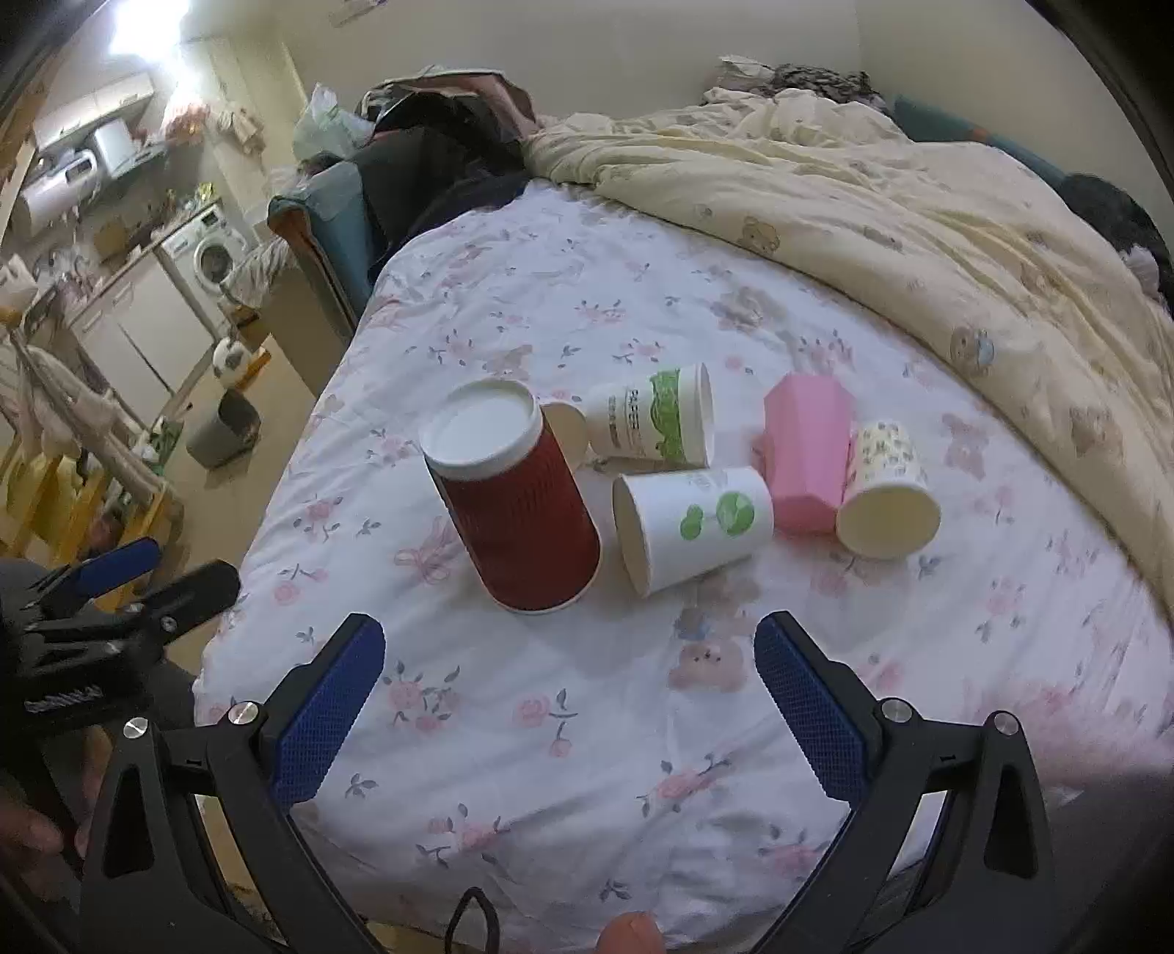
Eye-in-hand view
Which way the red cup near [514, 507] moves to reach the small floral cup near [883, 485], left or right in the image: right.
For the green-banded paper cup near [652, 426] to get to the small floral cup near [883, 485], it must be dragged across the image to the right.
Horizontal move in the image needed to bring the red cup near [514, 507] to the pink cup near [803, 463]: right.
